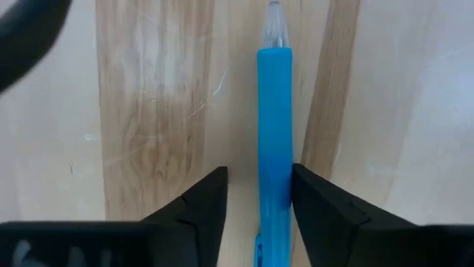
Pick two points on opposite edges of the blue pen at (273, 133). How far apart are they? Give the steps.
Real size ≈ 1.2 cm
Endpoints: (257, 133), (292, 133)
Apparent size = 292 - 257 = 35 px
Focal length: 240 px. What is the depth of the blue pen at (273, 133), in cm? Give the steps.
Distance from the camera = focal length * real size / apparent size = 240 * 1.2 / 35 = 8.2 cm
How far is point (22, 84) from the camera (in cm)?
9.6
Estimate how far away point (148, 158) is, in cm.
10.4
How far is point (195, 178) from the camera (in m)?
0.11
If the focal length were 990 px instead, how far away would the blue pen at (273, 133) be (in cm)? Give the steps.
Distance from the camera = focal length * real size / apparent size = 990 * 1.2 / 35 = 33.9 cm
